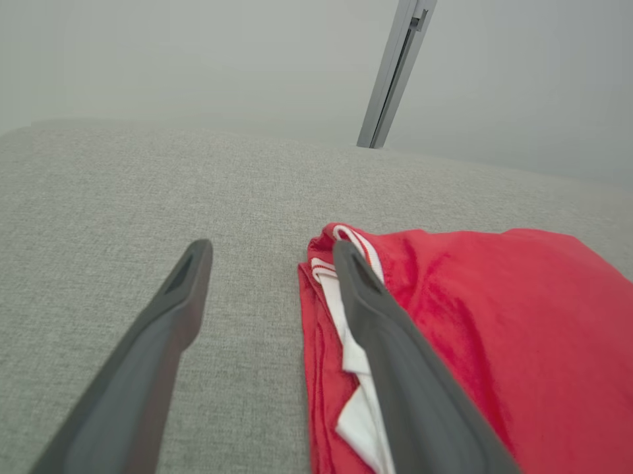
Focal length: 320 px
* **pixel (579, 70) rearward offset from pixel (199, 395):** 51.4cm
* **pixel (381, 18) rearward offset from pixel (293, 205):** 30.5cm
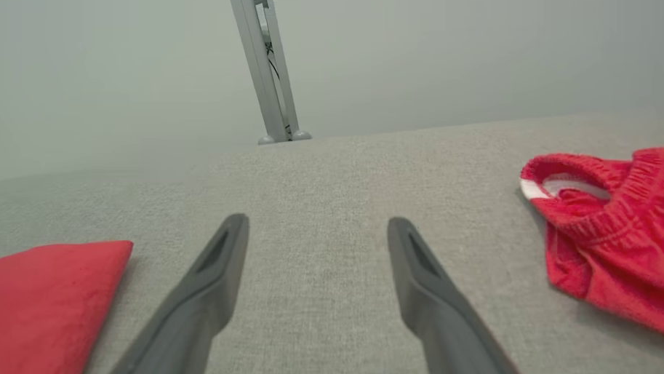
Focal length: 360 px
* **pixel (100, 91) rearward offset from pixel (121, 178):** 31.1cm
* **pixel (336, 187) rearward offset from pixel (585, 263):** 11.8cm
